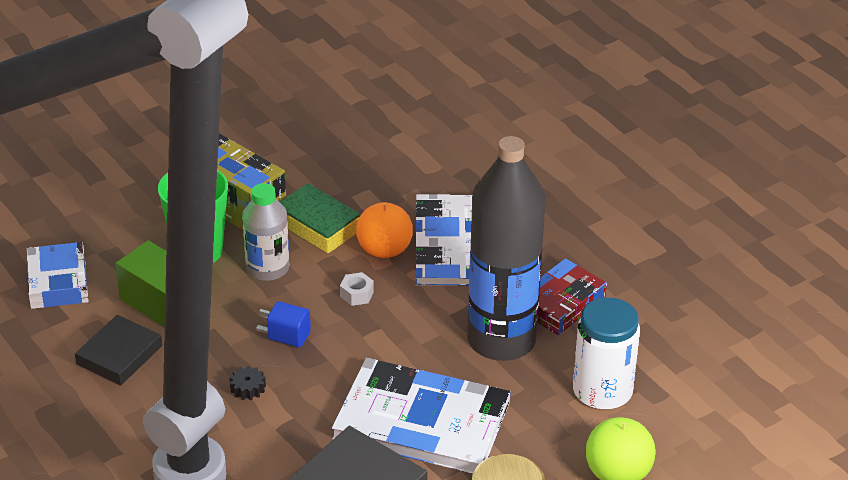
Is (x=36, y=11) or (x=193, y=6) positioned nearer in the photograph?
(x=193, y=6)

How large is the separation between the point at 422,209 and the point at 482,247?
32.0cm

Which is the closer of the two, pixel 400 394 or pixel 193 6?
pixel 193 6

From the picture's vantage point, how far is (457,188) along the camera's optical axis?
2.70 metres

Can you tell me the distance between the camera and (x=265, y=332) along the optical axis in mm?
2458

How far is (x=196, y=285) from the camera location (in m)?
2.03

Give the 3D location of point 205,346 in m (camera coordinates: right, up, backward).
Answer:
(-0.238, -0.116, -2.116)

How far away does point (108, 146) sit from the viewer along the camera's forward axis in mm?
2760

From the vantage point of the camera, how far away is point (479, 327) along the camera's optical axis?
7.938 feet

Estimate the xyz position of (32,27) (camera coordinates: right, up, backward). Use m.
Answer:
(-0.601, 0.326, -2.981)

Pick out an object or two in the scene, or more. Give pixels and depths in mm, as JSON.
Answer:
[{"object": "box", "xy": [566, 295], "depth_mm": 2491}, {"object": "bottle", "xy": [505, 256], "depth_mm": 2326}]

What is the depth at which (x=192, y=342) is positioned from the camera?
209.5 centimetres

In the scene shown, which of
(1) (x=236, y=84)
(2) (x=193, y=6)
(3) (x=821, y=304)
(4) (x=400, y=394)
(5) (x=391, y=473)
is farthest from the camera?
(1) (x=236, y=84)

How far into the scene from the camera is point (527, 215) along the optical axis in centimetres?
229.2

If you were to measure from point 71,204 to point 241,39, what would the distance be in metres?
0.45

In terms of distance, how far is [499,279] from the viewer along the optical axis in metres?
2.35

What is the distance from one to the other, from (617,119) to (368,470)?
82.5 cm

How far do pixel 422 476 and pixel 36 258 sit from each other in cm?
64.9
